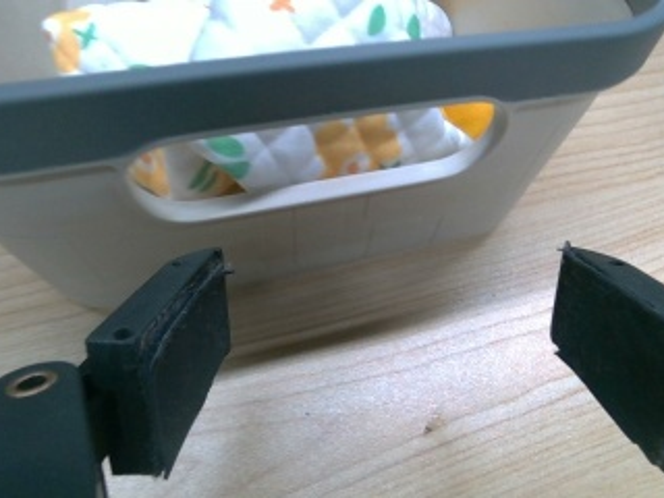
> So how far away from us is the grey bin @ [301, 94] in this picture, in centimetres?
8.3 centimeters
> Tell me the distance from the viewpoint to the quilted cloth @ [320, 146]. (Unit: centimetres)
11.1 centimeters
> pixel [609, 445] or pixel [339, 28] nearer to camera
pixel [339, 28]
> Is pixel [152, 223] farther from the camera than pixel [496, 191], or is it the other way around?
pixel [496, 191]
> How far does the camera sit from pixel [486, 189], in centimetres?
13.5 centimeters
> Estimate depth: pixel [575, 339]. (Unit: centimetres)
9.0 centimeters
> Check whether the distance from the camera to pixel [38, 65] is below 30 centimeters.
yes
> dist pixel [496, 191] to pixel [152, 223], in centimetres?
10.0 centimeters
